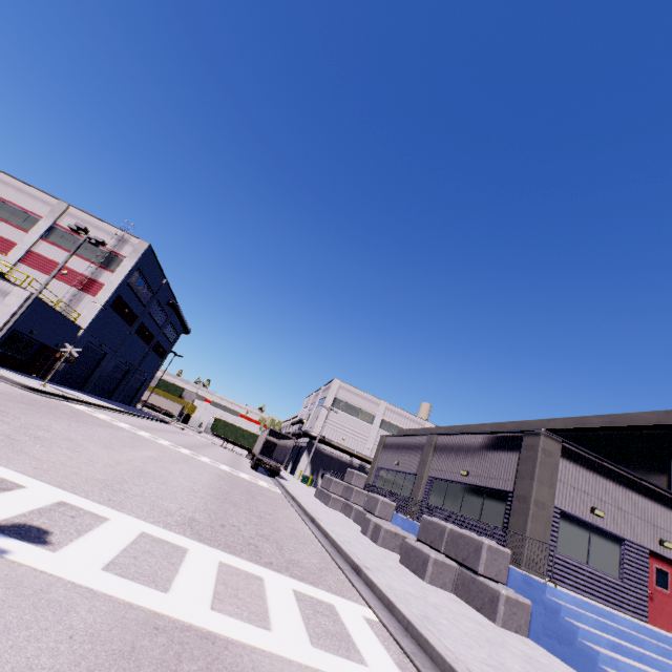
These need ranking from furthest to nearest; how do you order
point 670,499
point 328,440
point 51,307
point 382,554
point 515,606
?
1. point 328,440
2. point 51,307
3. point 670,499
4. point 382,554
5. point 515,606

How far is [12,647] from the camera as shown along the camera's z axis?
2498 millimetres

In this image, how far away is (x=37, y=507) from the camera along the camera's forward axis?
4.93m

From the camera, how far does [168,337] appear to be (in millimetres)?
50750

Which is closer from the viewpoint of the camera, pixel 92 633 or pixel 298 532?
pixel 92 633

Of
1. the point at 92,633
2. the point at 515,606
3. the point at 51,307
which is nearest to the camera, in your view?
the point at 92,633

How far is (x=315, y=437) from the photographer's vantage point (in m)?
46.2

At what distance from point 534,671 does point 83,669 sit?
7.73 meters

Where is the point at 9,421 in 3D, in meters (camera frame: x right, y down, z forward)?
(-9.19, 2.41, 9.47)

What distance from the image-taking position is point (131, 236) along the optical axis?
33.0 m

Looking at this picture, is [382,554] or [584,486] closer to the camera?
[382,554]

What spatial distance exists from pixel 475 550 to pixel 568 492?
5423 millimetres

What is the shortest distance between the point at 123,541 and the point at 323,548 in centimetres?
712

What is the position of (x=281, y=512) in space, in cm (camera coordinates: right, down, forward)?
(-224, 732, 1390)

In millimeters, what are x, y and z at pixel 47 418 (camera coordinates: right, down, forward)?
(-10703, 3061, 12477)

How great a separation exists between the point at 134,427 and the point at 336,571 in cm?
2009

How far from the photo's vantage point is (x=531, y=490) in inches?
495

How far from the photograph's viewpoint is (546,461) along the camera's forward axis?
13008 mm

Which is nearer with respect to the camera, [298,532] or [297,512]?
[298,532]

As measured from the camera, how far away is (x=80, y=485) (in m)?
6.67

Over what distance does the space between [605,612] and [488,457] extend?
686 centimetres

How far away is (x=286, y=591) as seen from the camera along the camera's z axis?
5.79 metres

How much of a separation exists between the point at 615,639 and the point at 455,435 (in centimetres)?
1107
